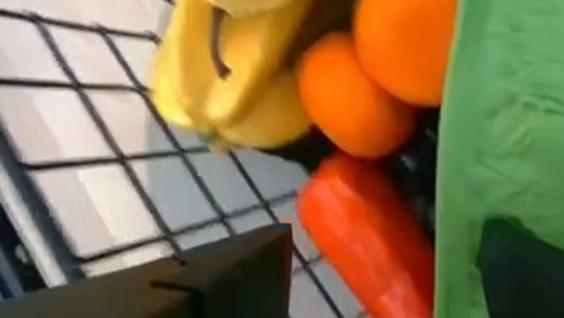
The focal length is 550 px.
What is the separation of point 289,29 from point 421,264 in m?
0.096

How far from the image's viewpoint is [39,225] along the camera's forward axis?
14.1 centimetres

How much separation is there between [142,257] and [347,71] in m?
0.167

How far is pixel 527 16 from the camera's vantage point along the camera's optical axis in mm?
97

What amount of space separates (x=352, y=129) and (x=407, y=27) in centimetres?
3.9

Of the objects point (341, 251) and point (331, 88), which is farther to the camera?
point (341, 251)

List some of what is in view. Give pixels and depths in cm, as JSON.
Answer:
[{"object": "red chili", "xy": [372, 257], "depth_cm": 19.4}]

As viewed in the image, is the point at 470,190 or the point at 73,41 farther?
the point at 73,41

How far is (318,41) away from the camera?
17.4cm

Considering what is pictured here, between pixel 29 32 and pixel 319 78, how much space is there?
20.6cm

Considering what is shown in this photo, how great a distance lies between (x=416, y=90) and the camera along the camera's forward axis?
0.142 m

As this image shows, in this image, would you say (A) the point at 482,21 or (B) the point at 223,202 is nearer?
(A) the point at 482,21

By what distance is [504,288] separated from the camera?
8.7 cm

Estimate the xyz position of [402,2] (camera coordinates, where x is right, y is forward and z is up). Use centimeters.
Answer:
(3.1, 13.4, 3.9)

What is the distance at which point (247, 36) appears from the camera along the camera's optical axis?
0.559 ft

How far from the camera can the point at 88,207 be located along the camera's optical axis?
290 millimetres

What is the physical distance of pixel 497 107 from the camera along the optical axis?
0.325ft

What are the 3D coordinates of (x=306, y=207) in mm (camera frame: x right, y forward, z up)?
(10, 206, -18)
